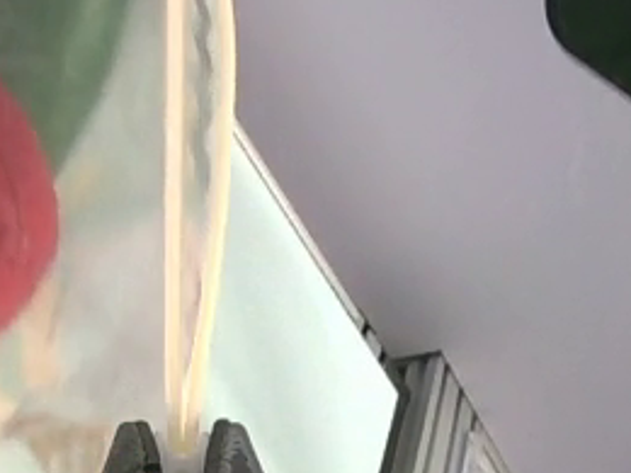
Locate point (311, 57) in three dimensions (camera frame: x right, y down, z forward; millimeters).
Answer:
(-5, -120, 653)

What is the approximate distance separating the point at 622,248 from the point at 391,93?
20.0cm

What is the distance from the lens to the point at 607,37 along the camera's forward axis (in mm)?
371

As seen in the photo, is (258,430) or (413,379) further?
(413,379)

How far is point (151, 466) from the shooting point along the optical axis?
11.9 centimetres

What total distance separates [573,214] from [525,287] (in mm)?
73

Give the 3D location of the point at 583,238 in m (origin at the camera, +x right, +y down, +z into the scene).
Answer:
(0.187, 0.003, 0.701)

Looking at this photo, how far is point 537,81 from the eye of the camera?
0.638 metres

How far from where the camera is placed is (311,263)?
671mm

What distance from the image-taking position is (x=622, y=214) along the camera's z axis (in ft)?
2.243

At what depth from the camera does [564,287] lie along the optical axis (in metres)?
0.729

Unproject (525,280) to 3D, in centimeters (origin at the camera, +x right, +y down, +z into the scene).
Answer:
(15.4, 3.3, 73.2)

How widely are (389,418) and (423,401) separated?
0.060m

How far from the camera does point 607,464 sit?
2.723 feet

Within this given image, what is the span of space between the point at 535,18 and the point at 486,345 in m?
0.274

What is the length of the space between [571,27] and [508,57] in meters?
0.260

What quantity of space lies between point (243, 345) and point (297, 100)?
0.657ft

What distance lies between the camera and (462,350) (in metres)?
0.785

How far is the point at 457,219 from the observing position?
0.710 meters
